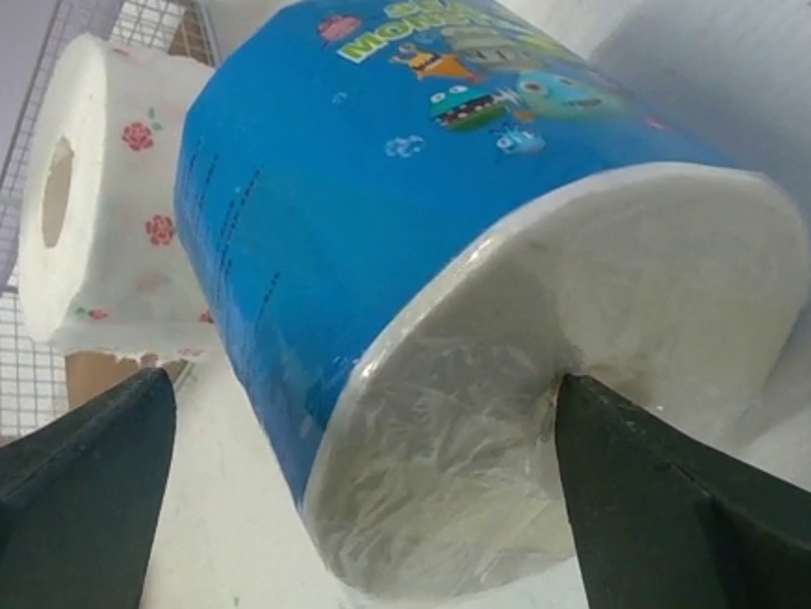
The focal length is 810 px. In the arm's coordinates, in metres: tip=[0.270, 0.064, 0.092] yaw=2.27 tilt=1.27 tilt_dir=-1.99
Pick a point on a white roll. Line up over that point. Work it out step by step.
White roll: at (110, 290)
Going straight down, the gripper lands at: (363, 387)
Error right in the picture ≈ -0.124 m
Error up in the picture ≈ 0.033 m
Picture right, in the arm's axes = (cos(yaw), sin(yaw)) = (cos(2.27), sin(2.27)) = (-0.644, 0.765)
Picture up, in the arm's axes = (-sin(yaw), cos(yaw)) = (-0.765, -0.644)
Move = error right × picture right + error up × picture up = -0.124 × (-0.644, 0.765) + 0.033 × (-0.765, -0.644) = (0.055, -0.116) m
Goal = tip + move = (0.270, 0.064) + (0.055, -0.116) = (0.325, -0.052) m
Length of the move = √(0.055² + (-0.116)²) = 0.128 m
Already lined up (within 0.02 m)? 0.128 ≥ 0.02, so no
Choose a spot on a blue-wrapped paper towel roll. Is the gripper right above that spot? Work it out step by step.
Blue-wrapped paper towel roll: at (464, 233)
Going straight down, the gripper lands at: (363, 387)
Error right in the picture ≈ 0.038 m
Error up in the picture ≈ 0.020 m
Picture right, in the arm's axes = (cos(yaw), sin(yaw)) = (cos(2.27), sin(2.27)) = (-0.644, 0.765)
Picture up, in the arm's axes = (-sin(yaw), cos(yaw)) = (-0.765, -0.644)
Move = error right × picture right + error up × picture up = 0.038 × (-0.644, 0.765) + 0.020 × (-0.765, -0.644) = (-0.040, 0.016) m
Goal = tip + move = (0.270, 0.064) + (-0.040, 0.016) = (0.230, 0.080) m
Length of the move = √((-0.040)² + 0.016²) = 0.043 m
Lined up (within 0.02 m)? 0.043 ≥ 0.02, so no
